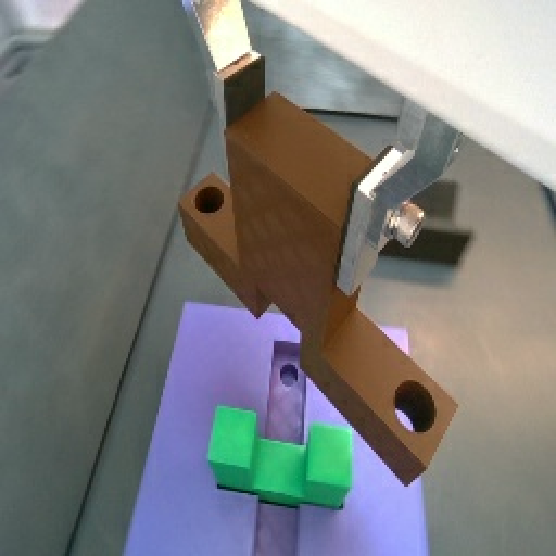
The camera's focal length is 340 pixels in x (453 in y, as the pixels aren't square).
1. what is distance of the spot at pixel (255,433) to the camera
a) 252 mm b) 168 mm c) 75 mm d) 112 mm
a
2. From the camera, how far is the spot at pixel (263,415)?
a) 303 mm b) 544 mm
a
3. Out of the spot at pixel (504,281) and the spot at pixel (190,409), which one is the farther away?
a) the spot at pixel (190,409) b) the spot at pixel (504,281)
b
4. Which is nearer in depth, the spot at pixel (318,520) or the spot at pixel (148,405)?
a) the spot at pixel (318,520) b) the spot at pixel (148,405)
a
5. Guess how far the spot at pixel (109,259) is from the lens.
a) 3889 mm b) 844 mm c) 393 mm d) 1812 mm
c
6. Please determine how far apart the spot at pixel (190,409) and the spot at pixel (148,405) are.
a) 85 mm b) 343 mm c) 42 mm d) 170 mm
a
